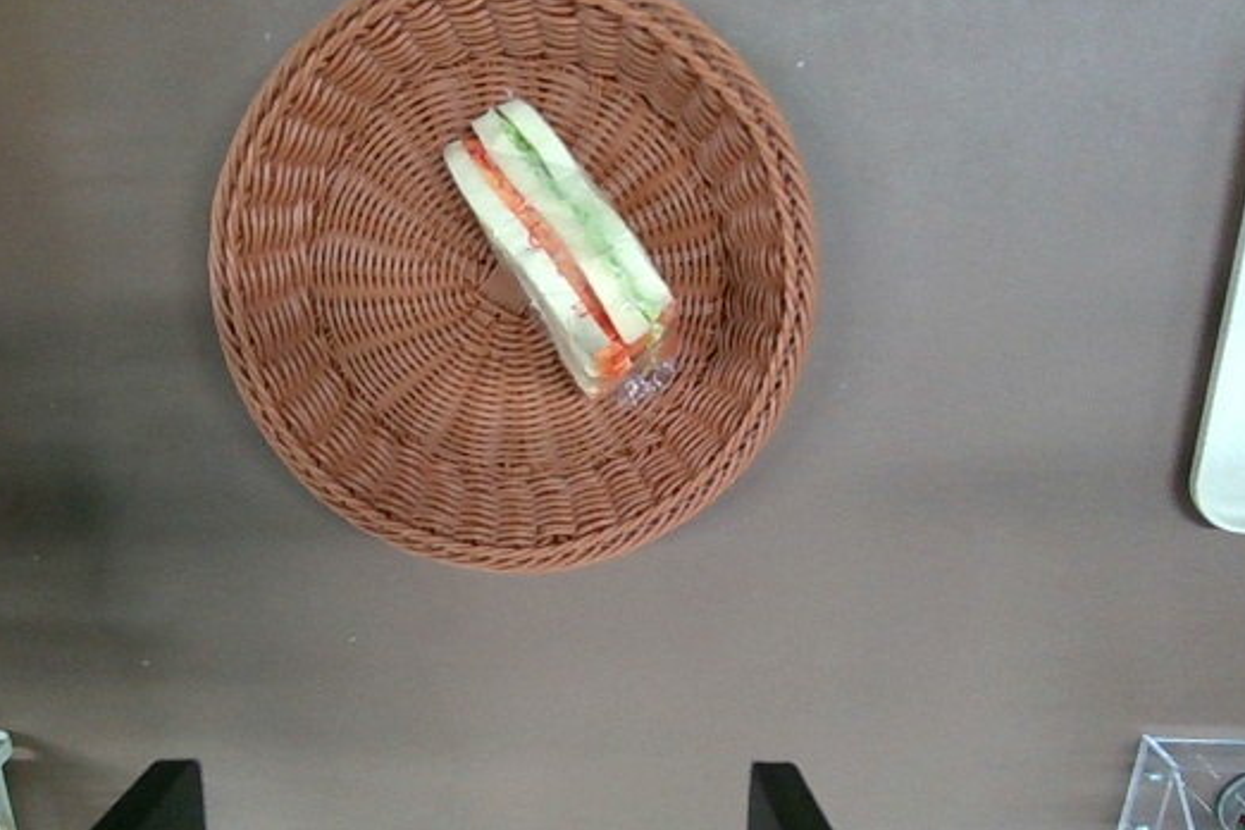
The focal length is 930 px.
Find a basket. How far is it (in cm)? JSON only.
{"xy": [330, 347], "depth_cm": 50.3}
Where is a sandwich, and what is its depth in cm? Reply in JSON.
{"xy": [566, 246], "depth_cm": 39.4}
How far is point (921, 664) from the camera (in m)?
0.56
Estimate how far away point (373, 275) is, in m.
0.49
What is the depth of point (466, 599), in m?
0.56
